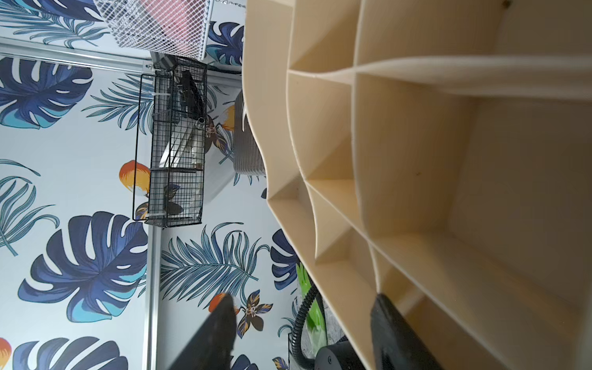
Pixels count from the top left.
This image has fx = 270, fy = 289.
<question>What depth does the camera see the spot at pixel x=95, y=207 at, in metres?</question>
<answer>Maybe 0.667 metres.</answer>
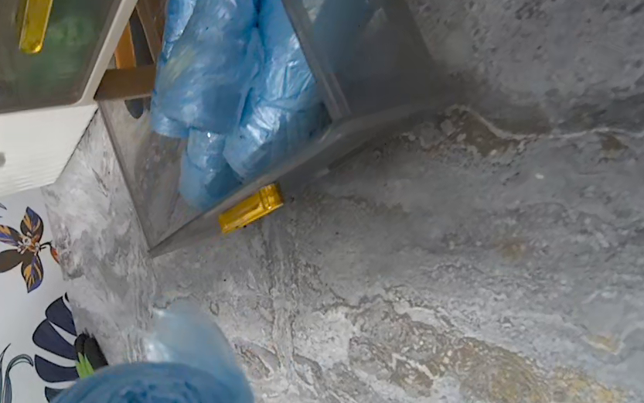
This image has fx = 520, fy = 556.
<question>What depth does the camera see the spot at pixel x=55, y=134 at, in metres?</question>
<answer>Maybe 0.507 metres.</answer>
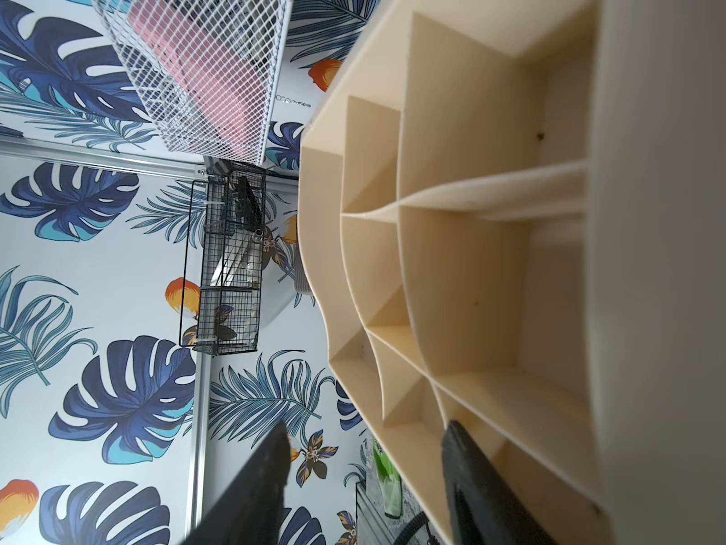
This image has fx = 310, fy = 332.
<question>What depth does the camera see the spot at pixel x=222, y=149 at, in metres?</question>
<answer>Maybe 0.366 metres.</answer>
